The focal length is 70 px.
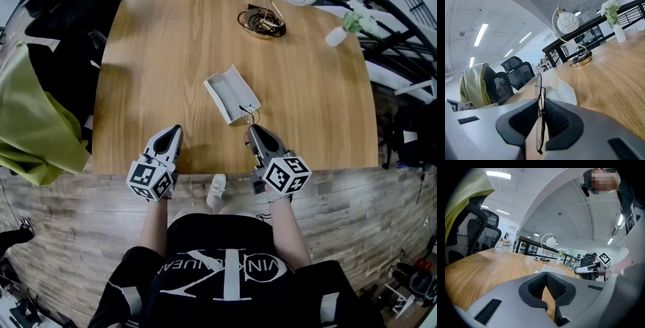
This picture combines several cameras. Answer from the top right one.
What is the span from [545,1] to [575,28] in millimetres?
3649

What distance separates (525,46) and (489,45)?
2.756m

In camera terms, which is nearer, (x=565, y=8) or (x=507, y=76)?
(x=507, y=76)

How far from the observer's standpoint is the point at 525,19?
2980 millimetres

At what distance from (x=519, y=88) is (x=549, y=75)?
29.91 inches

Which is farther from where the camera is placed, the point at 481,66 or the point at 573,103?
the point at 481,66

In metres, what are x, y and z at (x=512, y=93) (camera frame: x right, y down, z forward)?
(-0.336, 0.156, 0.680)

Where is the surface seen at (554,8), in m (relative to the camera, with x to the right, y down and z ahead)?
(0.595, -3.977, 2.521)

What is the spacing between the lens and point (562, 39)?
438 mm

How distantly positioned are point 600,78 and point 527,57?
5680 mm

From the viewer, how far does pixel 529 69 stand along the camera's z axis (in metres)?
0.964

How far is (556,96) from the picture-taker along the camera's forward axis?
260mm

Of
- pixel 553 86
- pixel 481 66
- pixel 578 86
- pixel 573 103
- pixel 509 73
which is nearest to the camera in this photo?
pixel 573 103

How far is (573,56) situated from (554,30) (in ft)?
1.309

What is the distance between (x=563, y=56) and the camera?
749 mm

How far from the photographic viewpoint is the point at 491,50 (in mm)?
3896

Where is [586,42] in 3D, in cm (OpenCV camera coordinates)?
(390.7, -327.3, 515.1)

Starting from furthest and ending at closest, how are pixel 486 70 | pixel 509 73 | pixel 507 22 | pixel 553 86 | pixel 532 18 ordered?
pixel 532 18 > pixel 507 22 > pixel 509 73 > pixel 486 70 > pixel 553 86

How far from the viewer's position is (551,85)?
15.54 inches

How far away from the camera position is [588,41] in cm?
507.7

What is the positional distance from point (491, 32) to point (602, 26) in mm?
8313

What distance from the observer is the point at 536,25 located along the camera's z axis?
4021mm

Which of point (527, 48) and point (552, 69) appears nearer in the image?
point (552, 69)
